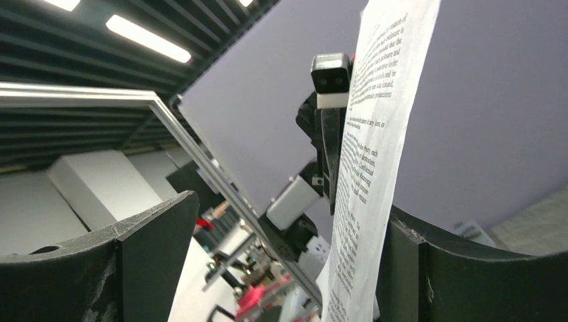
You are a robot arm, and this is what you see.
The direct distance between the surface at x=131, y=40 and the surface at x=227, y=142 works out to 259.8 centimetres.
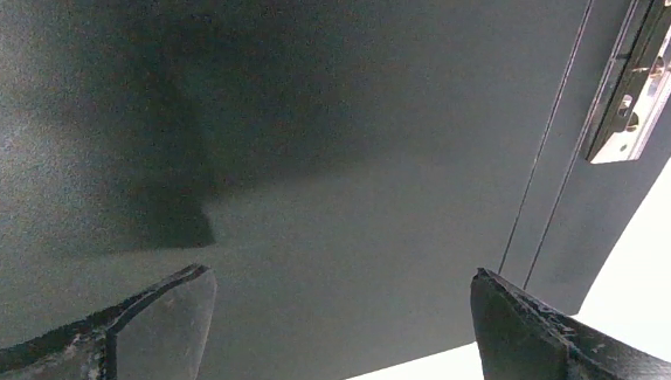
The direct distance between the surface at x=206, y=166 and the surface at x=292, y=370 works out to 11.2 centimetres.
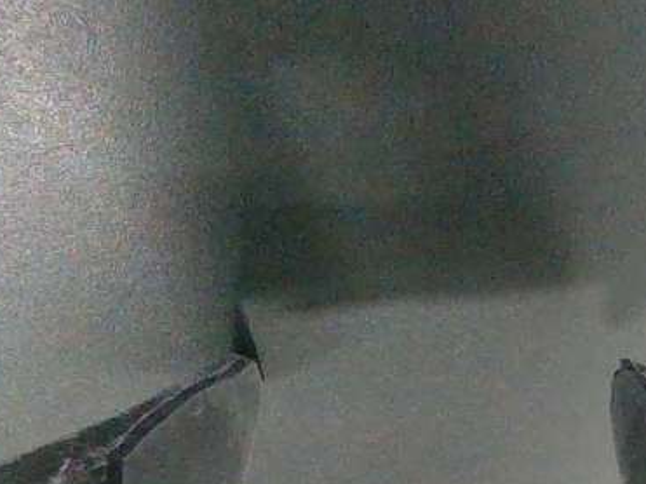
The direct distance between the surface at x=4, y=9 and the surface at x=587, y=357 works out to 12.4 centimetres.
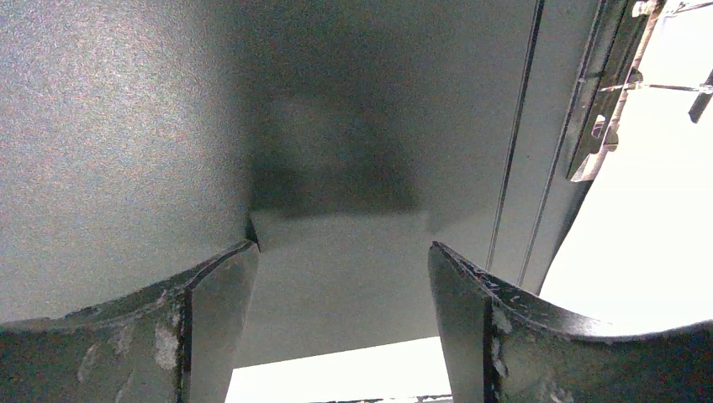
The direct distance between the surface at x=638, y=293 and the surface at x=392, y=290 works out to 15.3 centimetres.
